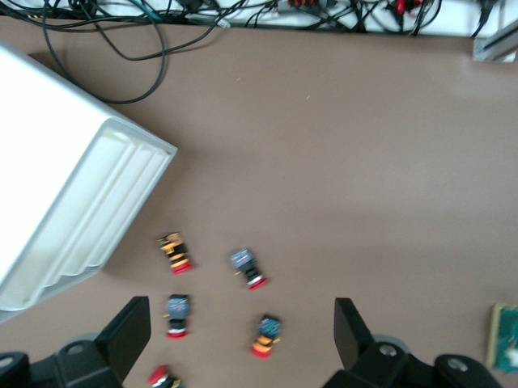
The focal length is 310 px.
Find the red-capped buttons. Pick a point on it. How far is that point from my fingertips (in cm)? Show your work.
Where the fingertips would meet: pixel (241, 315), depth ≈ 16.4 cm
Red-capped buttons: pixel (247, 268), depth ≈ 59.5 cm
Forward = object depth − fingertip depth = 59.5 − 16.4 = 43.1 cm
Right of the fingertips ≈ -1.7 cm
Down from the fingertips ≈ 7.3 cm
Distance = √(forward² + right² + down²) = √(43.1² + (-1.7)² + 7.3²) = 43.7 cm
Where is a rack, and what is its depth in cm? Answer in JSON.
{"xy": [73, 210], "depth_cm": 38.1}
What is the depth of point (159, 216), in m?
0.618
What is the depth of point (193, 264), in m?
0.621
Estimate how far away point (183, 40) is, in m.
0.611
